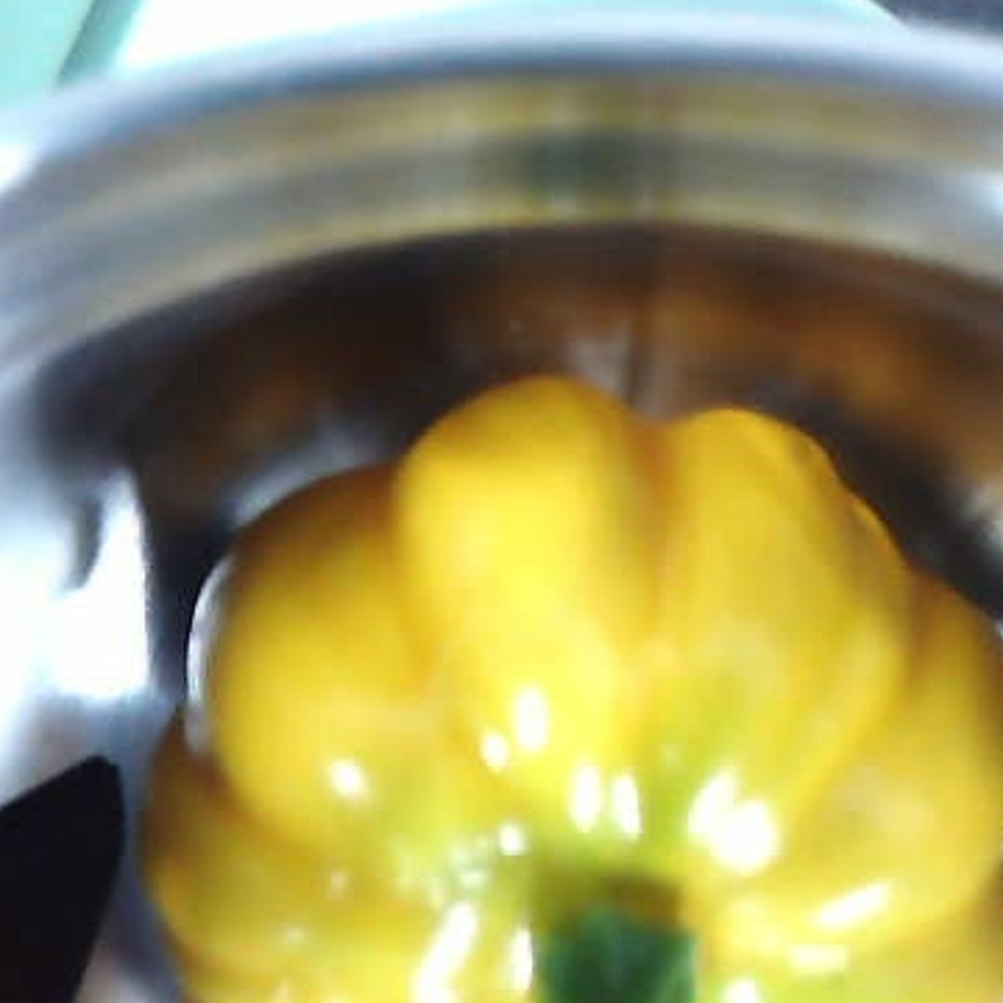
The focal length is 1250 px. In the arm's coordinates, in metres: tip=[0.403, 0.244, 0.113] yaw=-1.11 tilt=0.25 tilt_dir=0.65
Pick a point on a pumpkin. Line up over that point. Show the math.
Pumpkin: pixel (594, 906)
Where the gripper would land: (587, 796)
Gap right in the image: about 0.001 m
Gap up in the image: about 0.002 m
Image right, in the arm's axes = (cos(yaw), sin(yaw)) = (cos(-1.11), sin(-1.11)) = (0.445, -0.896)
Image up, in the arm's axes = (-sin(yaw), cos(yaw)) = (0.896, 0.445)
Move = gap right * image right + gap up * image up = 0.001 * (0.445, -0.896) + 0.002 * (0.896, 0.445) = (0.002, 0.000) m
New position = tip + move = (0.403, 0.244) + (0.002, 0.000) = (0.405, 0.244) m
Length of the move = sqrt(0.002^2 + 0.000^2) = 0.002 m
Lined up before moving (within 0.02 m)? 0.002 < 0.02, so yes
